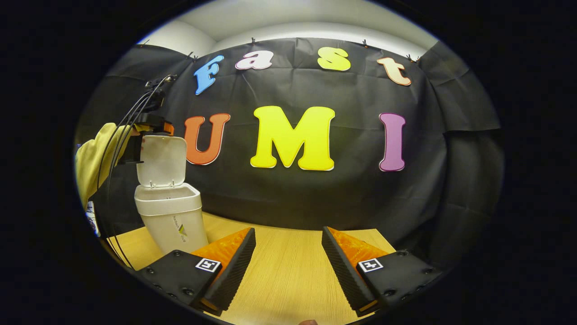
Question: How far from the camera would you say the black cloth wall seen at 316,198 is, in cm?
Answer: 62.4 cm

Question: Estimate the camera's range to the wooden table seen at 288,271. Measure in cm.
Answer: 35.7 cm

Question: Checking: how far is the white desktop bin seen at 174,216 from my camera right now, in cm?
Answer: 28.3 cm

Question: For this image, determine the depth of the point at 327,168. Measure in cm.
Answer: 60.5 cm

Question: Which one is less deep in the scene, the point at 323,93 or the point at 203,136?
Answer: The point at 323,93

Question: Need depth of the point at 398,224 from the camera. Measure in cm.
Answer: 55.5 cm

